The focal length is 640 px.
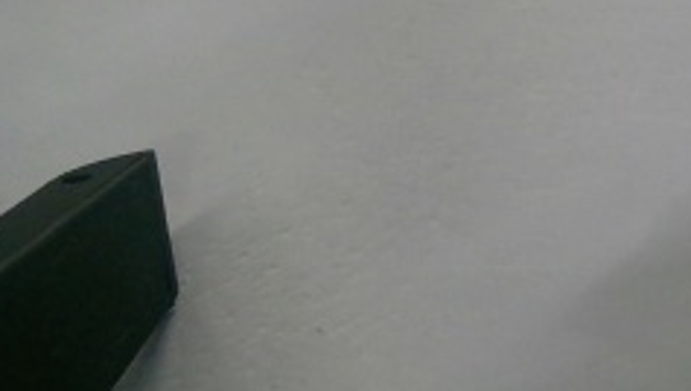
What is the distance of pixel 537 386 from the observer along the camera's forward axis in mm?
90

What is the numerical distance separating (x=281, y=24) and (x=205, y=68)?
16 millimetres

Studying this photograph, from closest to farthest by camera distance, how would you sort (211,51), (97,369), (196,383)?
1. (97,369)
2. (196,383)
3. (211,51)

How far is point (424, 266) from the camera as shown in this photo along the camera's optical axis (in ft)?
0.33

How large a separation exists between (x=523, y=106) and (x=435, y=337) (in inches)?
1.70

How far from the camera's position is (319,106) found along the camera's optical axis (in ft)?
0.37

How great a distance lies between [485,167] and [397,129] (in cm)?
1.6

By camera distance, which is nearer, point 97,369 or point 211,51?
point 97,369

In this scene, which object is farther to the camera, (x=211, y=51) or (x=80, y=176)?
(x=211, y=51)

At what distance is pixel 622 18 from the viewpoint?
11.3cm

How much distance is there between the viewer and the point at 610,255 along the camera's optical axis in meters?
0.10

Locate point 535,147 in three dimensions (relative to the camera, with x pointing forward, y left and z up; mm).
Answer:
(105, -32, 8)

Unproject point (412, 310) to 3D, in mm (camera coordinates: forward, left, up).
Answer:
(97, -11, -18)

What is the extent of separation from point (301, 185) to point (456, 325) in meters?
0.03

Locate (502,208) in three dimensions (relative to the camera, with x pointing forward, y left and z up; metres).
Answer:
(0.101, -0.026, -0.002)

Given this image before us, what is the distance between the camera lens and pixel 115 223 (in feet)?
0.26

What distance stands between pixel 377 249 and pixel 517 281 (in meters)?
0.02

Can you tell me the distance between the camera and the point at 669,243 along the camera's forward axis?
0.10 meters

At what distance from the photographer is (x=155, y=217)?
8.7 cm

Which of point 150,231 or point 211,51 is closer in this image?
point 150,231

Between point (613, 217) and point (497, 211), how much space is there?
0.02m

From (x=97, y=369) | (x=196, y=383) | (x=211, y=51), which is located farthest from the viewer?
(x=211, y=51)

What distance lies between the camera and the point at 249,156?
11.1cm
